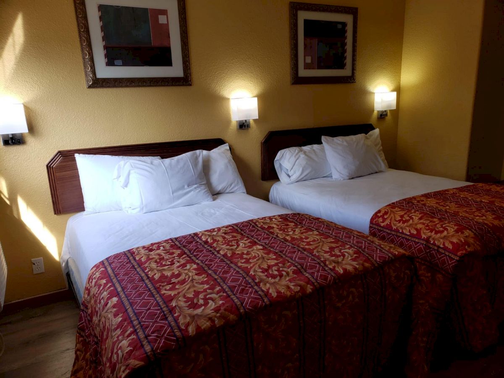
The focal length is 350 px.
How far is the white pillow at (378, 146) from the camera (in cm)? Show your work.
Endpoints: (376, 128), (386, 168)
Actual span ≈ 41.0 cm
Apparent span = √((386 - 376)² + (168 - 128)²) = 41 px
Distance from the camera = focal length × actual span / apparent span = 350 × 41.0 / 41 = 350.0 cm
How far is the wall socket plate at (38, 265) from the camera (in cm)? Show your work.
Endpoints: (36, 258), (38, 273)
Actual span ≈ 11.2 cm
Apparent span = √((38 - 36)² + (273 - 258)²) = 15 px
Distance from the camera = focal length × actual span / apparent span = 350 × 11.2 / 15 = 261.3 cm
